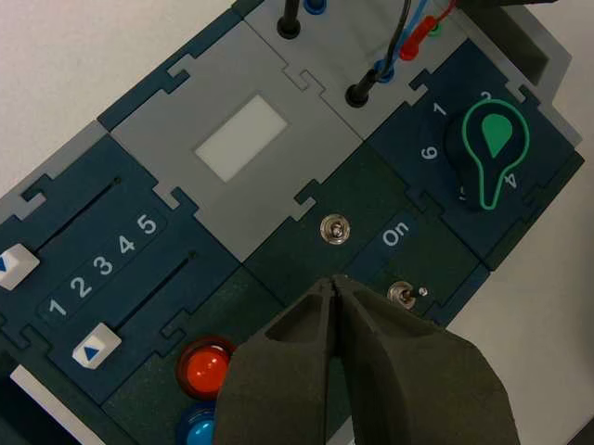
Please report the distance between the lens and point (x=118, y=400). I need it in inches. about 7.9 in
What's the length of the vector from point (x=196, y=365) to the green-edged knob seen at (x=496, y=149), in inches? about 7.7 in
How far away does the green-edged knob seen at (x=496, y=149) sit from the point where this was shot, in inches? about 8.7 in
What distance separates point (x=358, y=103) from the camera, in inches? about 9.2 in
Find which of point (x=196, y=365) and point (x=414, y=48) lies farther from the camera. point (x=414, y=48)
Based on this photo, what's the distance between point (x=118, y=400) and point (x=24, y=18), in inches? about 11.2 in
